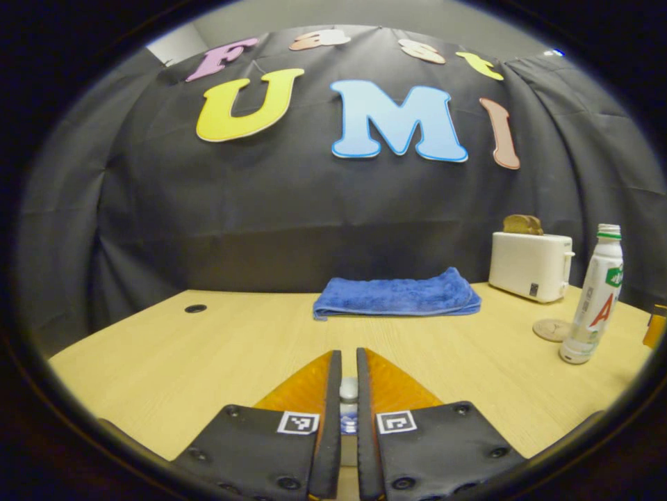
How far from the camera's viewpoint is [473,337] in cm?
28.9

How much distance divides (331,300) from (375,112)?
575 mm

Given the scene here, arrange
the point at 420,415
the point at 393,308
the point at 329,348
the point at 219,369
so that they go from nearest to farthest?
1. the point at 420,415
2. the point at 219,369
3. the point at 329,348
4. the point at 393,308

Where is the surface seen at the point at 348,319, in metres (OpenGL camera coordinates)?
(0.029, -0.156, -0.426)

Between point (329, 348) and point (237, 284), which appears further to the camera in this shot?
point (237, 284)

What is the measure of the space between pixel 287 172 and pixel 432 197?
0.386 m

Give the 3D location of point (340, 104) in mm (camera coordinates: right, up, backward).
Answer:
(12, 472, -504)

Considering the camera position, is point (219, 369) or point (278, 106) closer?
point (219, 369)

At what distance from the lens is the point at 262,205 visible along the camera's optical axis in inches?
21.66

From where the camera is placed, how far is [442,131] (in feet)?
1.635

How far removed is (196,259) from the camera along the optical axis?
0.592 meters

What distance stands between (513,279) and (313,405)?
0.586 m

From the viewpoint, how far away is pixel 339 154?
1.710ft

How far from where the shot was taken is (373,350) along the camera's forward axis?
303 mm

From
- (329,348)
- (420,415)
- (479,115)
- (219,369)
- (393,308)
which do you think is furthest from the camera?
(479,115)

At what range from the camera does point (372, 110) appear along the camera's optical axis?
0.500 m

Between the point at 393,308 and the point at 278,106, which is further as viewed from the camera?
the point at 278,106

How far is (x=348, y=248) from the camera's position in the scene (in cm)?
56.4

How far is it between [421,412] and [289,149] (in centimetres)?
61.8

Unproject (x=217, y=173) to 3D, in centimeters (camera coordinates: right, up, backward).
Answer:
(-33.3, 25.0, -53.9)

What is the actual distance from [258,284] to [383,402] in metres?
0.582

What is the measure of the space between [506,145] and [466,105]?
0.676 ft

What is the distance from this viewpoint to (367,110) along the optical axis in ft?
1.641
